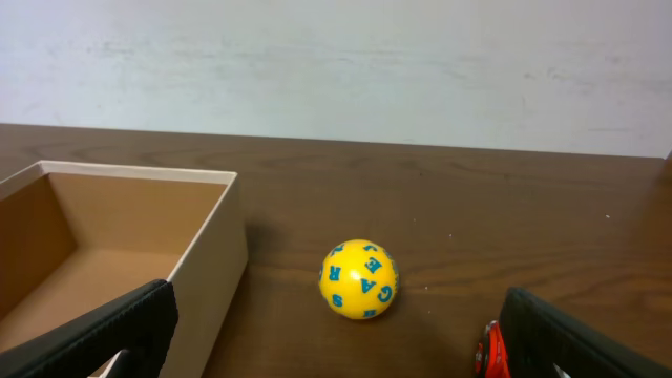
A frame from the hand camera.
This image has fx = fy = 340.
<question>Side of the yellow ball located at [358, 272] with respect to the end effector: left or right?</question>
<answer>right</answer>
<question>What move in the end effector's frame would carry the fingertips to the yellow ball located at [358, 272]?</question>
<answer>right: 1.9 cm, down: 9.5 cm, forward: 13.7 cm</answer>
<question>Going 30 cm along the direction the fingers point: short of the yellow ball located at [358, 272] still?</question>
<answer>no</answer>
